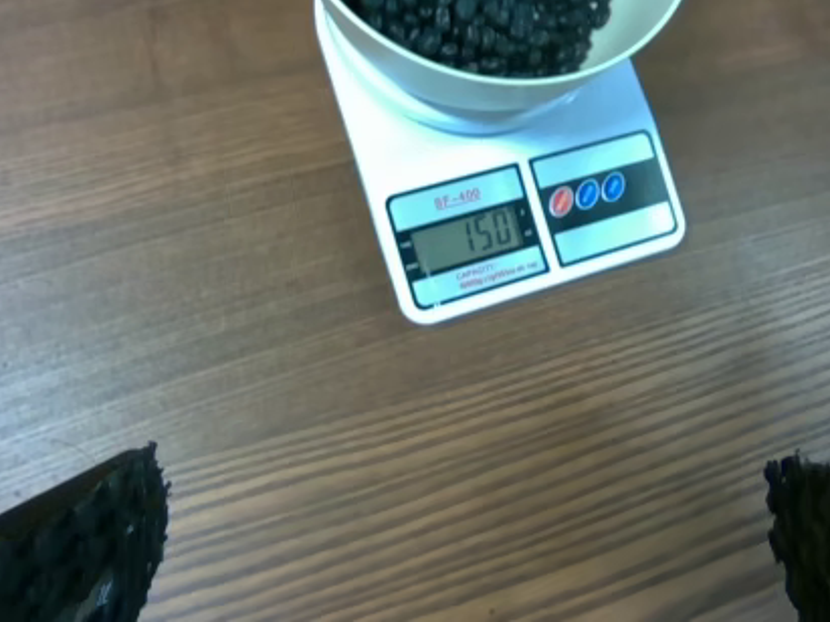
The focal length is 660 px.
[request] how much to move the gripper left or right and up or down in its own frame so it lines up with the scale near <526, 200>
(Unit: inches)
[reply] Aligning the claw with the scale near <526, 200> in the gripper's frame takes 0.8 inches to the right and 1.7 inches down.
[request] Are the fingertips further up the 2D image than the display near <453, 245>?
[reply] No.
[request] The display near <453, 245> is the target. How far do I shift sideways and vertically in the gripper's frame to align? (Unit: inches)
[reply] Shift 0.6 inches to the left and 2.3 inches down.
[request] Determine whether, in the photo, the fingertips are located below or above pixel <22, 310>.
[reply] In the photo, the fingertips are below pixel <22, 310>.
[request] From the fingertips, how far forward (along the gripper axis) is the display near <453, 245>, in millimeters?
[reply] The display near <453, 245> is 210 millimeters ahead.
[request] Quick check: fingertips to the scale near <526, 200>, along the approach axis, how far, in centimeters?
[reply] Looks like 22.9 centimeters.
